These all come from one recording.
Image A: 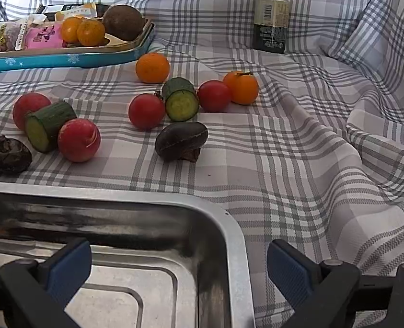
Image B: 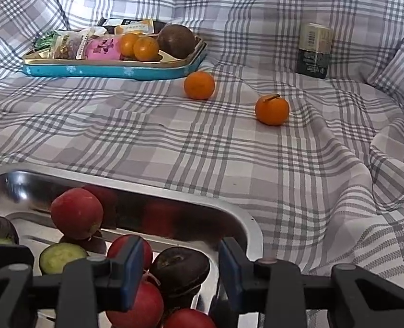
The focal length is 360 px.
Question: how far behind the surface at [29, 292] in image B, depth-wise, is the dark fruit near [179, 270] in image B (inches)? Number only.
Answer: 5.9

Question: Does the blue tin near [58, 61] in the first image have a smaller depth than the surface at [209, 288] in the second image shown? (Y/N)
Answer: N

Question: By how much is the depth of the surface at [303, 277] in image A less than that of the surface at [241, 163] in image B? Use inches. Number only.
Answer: 9.9

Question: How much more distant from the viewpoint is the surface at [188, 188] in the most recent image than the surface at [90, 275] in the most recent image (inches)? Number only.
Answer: 8.9

